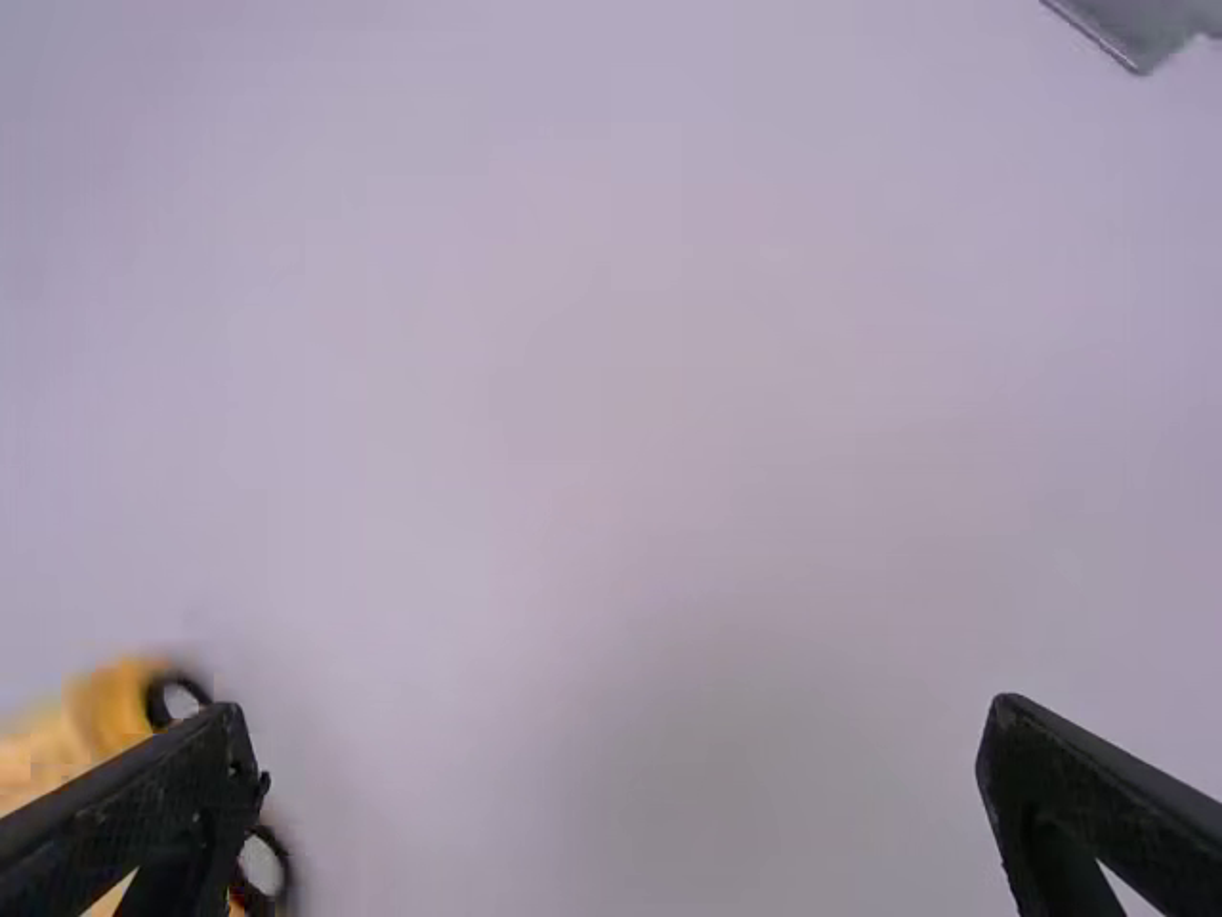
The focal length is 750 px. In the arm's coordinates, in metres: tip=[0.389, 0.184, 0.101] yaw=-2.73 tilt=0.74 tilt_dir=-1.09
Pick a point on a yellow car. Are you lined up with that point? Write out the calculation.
Yellow car: at (125, 702)
Spot straight below the gripper: (650, 711)
Gap right in the picture ≈ -0.150 m
Gap up in the picture ≈ 0.004 m
Picture right, in the arm's axes = (cos(yaw), sin(yaw)) = (cos(-2.73), sin(-2.73)) = (-0.916, -0.400)
Picture up, in the arm's axes = (-sin(yaw), cos(yaw)) = (0.400, -0.916)
Move = gap right × picture right + gap up × picture up = -0.150 × (-0.916, -0.400) + 0.004 × (0.400, -0.916) = (0.139, 0.056) m
Goal = tip + move = (0.389, 0.184) + (0.139, 0.056) = (0.528, 0.240) m
Distance to move = √(0.139² + 0.056²) = 0.150 m
Lined up (within 0.02 m)? 0.150 ≥ 0.02, so no
